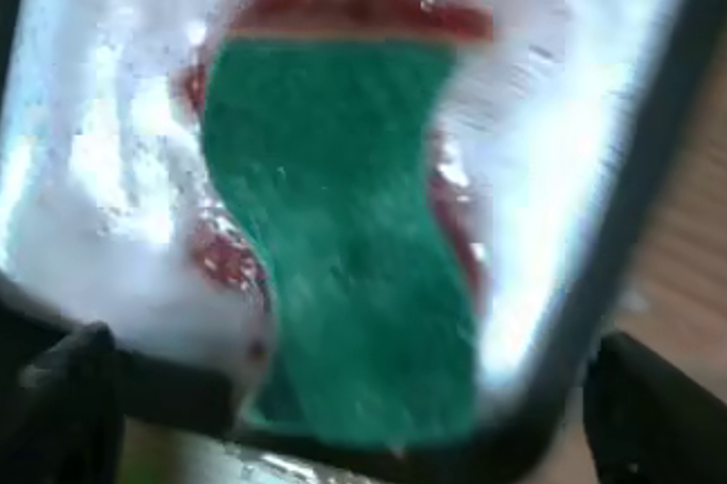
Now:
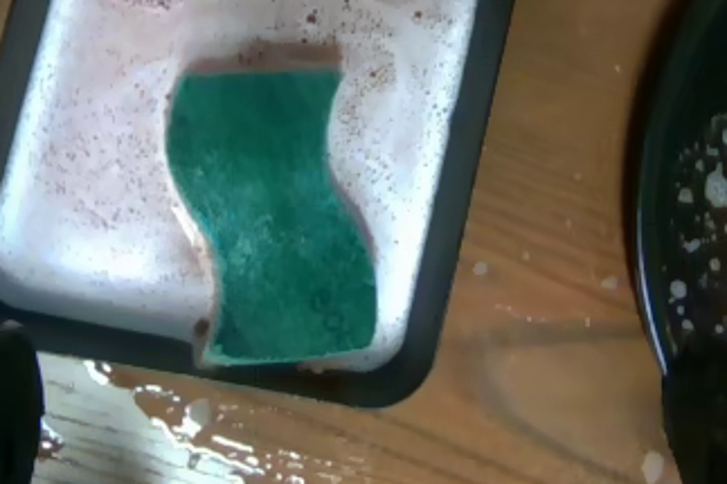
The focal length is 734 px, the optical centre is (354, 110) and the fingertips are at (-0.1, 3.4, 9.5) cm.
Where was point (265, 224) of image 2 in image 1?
[329, 269]
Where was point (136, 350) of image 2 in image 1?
[158, 384]
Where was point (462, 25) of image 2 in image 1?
out of view
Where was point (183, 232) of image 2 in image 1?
[226, 242]
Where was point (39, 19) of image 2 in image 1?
out of view
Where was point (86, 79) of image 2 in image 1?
[91, 29]
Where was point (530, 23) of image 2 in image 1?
out of view
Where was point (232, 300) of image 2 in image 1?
[287, 347]
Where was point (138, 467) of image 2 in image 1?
[184, 470]
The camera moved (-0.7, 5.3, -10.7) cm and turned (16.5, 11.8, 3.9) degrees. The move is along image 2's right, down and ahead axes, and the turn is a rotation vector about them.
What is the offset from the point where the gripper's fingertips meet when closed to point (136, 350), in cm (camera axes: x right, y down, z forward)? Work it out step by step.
Match in image 1: (158, 384)
Lens distortion: small
Corrected for the turn = (158, 384) rotated by (-16.5, -11.8, -3.9) degrees = (-39, 728)
Disparity in y = 728 - 350 = 378 px
Pixels from centre = 728 - 110 = 618 px
Depth = (focal length * move down - pixels from centre * move ahead) / disparity = (734 * 5.3 - 618 * (-10.7)) / 378 = (3890.2 - (-6612.6)) / 378 = 10502.8 / 378 = 27.8 cm
Right of the camera = (x - centre x) * depth / focal length = (136 - 354) * 27.8 / 734 = -8.3 cm
Down from the camera = (y - centre y) * depth / focal length = (350 - 110) * 27.8 / 734 = 9.1 cm
Offset = (right, down, depth) - fingertips = (-8.3, 9.1, 27.8) - (-0.1, 3.4, 9.5) = (-8.2, 5.7, 18.3) cm
Would closing now pinch that exact spot? no
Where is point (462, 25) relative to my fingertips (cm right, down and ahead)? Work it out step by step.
Match in image 1: out of view, so can't triangulate
Depth by eye ~ 32.1 cm
Right of the camera = (x - centre x) * depth / focal length = (462 - 354) * 32.1 / 734 = 4.7 cm
Down from the camera = (y - centre y) * depth / focal length = (25 - 110) * 32.1 / 734 = -3.7 cm
Offset = (right, down, depth) - fingertips = (4.7, -3.7, 32.1) - (-0.1, 3.4, 9.5) = (4.8, -7.1, 22.6) cm
Would closing now pinch that exact spot? no
